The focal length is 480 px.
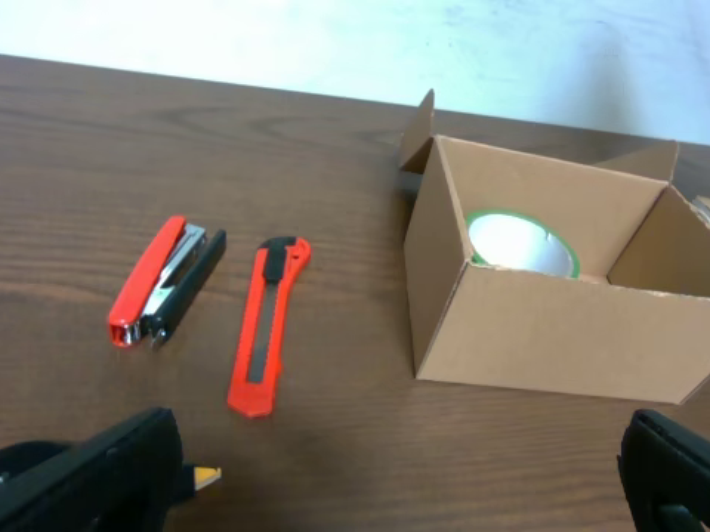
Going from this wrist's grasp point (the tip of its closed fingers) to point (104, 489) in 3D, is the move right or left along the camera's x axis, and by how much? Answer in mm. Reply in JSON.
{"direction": "left", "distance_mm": 46}

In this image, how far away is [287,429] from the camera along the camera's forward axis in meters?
0.255

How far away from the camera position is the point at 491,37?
573 millimetres

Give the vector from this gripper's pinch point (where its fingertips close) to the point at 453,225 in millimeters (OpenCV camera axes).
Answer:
(46, -56, 160)

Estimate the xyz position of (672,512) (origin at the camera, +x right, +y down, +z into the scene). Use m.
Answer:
(0.055, 0.043, 0.077)

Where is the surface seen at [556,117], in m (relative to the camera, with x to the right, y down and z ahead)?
(0.288, -0.212, 0.660)

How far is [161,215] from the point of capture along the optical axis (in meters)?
0.369

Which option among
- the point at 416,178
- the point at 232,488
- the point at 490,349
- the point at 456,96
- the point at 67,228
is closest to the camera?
the point at 232,488

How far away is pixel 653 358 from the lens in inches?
10.83

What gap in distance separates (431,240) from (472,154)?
0.256 feet

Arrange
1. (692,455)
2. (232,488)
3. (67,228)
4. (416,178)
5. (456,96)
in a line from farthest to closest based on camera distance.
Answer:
(456,96) > (416,178) > (67,228) > (232,488) > (692,455)

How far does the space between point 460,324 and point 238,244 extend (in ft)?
0.604

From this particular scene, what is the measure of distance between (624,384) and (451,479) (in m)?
0.138

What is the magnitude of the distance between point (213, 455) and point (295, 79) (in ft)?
1.508

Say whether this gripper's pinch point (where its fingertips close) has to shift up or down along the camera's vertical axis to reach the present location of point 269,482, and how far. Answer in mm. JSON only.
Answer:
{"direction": "down", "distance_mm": 69}

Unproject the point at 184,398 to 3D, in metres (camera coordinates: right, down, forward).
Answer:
(-0.089, 0.069, 0.259)

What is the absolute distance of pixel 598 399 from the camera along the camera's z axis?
302 mm

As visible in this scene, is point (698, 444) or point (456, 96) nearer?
point (698, 444)

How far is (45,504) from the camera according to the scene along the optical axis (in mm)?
65

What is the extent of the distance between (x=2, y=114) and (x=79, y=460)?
1.546 ft

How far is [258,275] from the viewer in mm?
333

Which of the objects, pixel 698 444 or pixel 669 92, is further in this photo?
pixel 669 92

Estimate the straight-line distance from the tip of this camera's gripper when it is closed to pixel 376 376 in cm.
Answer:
19.7

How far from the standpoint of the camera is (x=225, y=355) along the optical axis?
0.284 metres

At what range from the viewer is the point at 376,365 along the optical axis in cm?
29.5

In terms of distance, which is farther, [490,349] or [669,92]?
[669,92]
